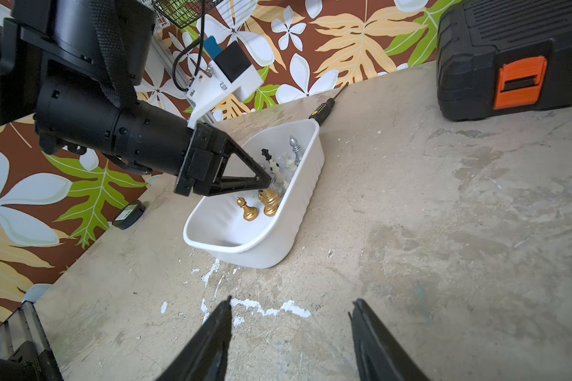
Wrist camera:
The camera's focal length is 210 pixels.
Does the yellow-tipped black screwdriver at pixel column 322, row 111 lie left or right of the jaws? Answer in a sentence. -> Compared with the jaws, the yellow-tipped black screwdriver at pixel column 322, row 111 is off to the right.
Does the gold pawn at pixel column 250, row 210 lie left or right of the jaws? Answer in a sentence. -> Compared with the jaws, the gold pawn at pixel column 250, row 210 is off to the left.
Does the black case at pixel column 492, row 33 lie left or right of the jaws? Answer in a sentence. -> Compared with the jaws, the black case at pixel column 492, row 33 is off to the right.
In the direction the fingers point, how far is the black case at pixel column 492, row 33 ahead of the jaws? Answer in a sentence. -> The remaining forward travel before the fingers are even with the black case at pixel column 492, row 33 is 26 centimeters.
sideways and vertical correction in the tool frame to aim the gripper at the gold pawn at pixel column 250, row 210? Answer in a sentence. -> To line the gripper up with the gold pawn at pixel column 250, row 210 in its own frame, it should move 7 centimeters to the left and 10 centimeters down.
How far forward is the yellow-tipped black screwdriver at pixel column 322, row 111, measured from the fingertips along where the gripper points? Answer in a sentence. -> The remaining forward travel before the fingers are even with the yellow-tipped black screwdriver at pixel column 322, row 111 is 43 centimeters.
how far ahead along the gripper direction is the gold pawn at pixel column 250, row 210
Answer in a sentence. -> Along the gripper's pointing direction, the gold pawn at pixel column 250, row 210 lies ahead of the fingertips by 24 centimeters.
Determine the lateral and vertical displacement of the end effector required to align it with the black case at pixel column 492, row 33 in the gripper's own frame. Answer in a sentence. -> The sideways and vertical offset from the gripper's axis to the black case at pixel column 492, row 33 is 25 centimeters to the right and 13 centimeters up.
